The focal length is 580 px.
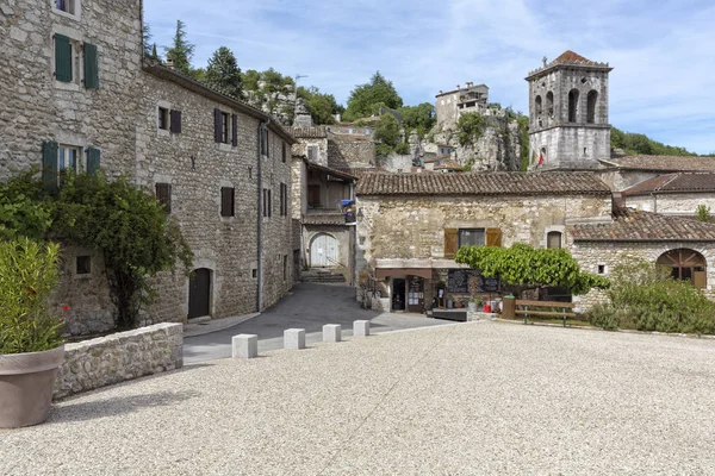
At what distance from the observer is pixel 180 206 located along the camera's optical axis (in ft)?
59.0

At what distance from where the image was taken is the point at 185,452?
6176 millimetres

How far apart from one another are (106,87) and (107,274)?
4839mm

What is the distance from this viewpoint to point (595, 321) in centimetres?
1867

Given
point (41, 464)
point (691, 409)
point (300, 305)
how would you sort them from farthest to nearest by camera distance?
point (300, 305), point (691, 409), point (41, 464)

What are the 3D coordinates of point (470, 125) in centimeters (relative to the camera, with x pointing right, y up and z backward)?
(1441, 1441, -7412)

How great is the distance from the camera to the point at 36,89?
13.2m

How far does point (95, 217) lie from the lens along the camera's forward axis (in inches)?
531

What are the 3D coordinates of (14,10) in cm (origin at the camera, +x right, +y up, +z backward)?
(-753, 501, -1273)

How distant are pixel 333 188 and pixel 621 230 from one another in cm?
2178

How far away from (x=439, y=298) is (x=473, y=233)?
3157mm

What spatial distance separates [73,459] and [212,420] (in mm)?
1780

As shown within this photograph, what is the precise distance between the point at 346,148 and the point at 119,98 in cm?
3726

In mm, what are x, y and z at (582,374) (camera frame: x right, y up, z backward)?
(4184, -2542, -10789)

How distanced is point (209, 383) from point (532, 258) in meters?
13.5

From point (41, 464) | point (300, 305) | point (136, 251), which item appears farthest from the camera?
point (300, 305)

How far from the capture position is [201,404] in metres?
8.11

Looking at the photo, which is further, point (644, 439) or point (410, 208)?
point (410, 208)

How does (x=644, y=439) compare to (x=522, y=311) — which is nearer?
(x=644, y=439)

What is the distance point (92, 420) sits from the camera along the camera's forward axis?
7.20m

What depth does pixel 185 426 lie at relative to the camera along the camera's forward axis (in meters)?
7.07

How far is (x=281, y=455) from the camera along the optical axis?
6172 millimetres

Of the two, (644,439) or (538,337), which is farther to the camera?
(538,337)
